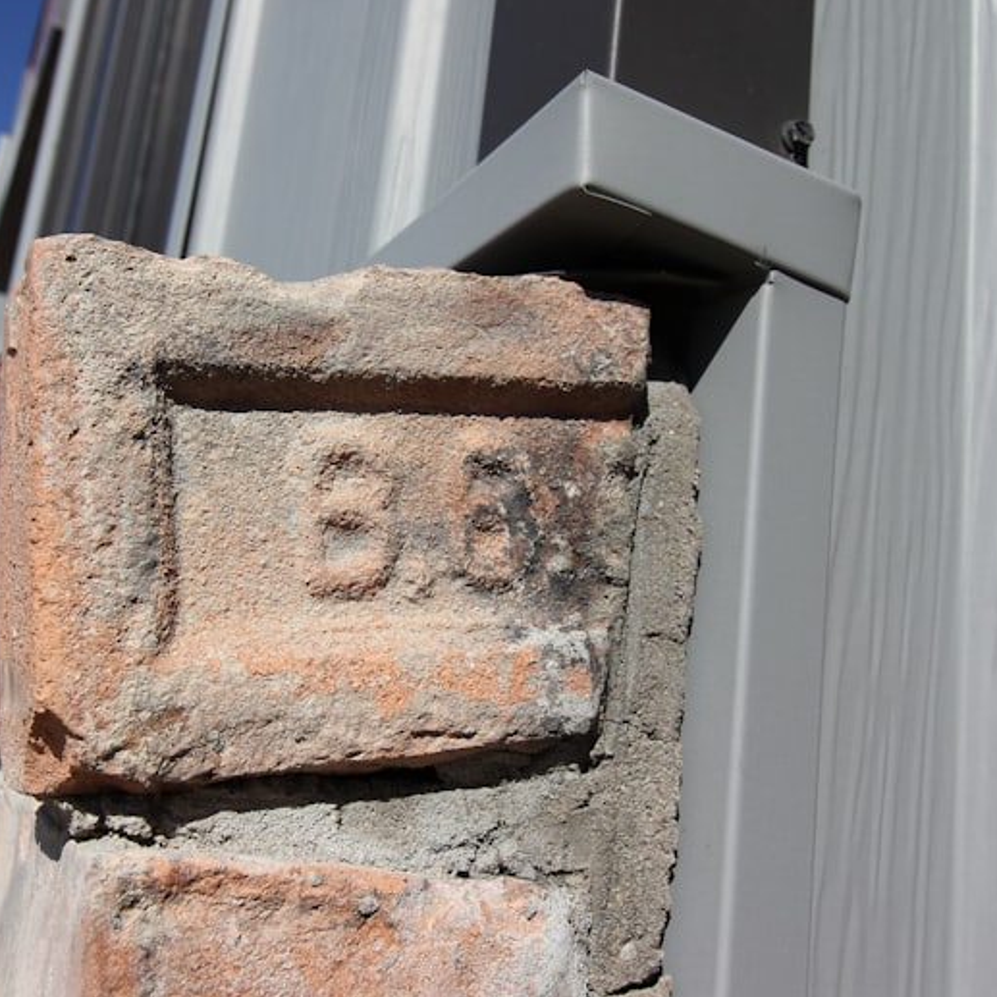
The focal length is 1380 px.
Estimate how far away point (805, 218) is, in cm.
28.4
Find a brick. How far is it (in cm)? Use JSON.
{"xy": [299, 515], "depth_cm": 26.5}
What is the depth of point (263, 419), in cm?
26.8
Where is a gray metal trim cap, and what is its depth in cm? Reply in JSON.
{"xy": [635, 199], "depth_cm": 26.5}
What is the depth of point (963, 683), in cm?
26.3
